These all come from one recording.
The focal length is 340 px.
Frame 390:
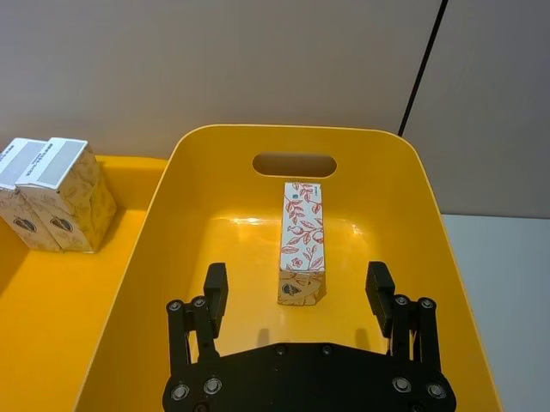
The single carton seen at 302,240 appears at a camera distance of 28.4 cm.
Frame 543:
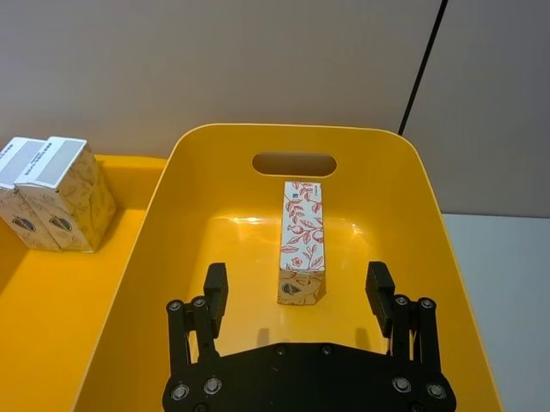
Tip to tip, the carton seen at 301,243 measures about 11.5 cm.
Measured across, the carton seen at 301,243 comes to 3.6 cm.
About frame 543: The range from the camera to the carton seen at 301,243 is 28.0 cm.
